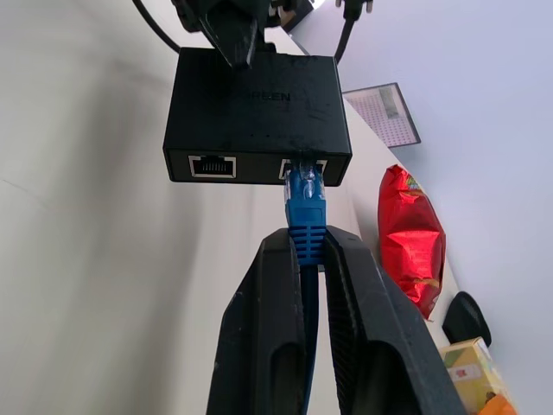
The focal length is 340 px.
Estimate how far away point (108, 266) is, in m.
0.173
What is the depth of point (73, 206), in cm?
17.5
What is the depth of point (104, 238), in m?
0.179
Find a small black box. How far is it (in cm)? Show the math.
Location: (257, 117)
Opposite edges: (168, 114), (345, 119)
Span in the image = √((345 − 168)² + (119 − 114)²) = 177 px
Actual span ≈ 6.3 cm
Distance from the camera = focal length × actual span / span in the image = 340 × 6.3 / 177 = 12.1 cm
